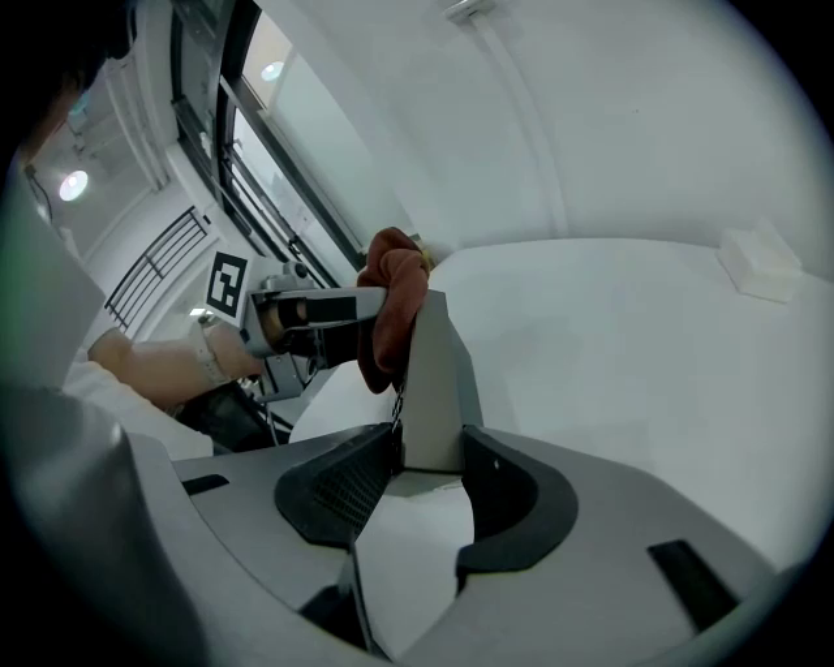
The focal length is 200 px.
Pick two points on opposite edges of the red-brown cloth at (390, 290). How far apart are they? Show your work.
Real size ≈ 15.2 cm
Opposite edges: (366, 382), (405, 235)
Size in pixels = √((405 - 366)² + (382 - 235)²) = 152 px
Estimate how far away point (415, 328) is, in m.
0.127
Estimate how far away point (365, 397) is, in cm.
29.5
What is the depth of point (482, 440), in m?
0.077
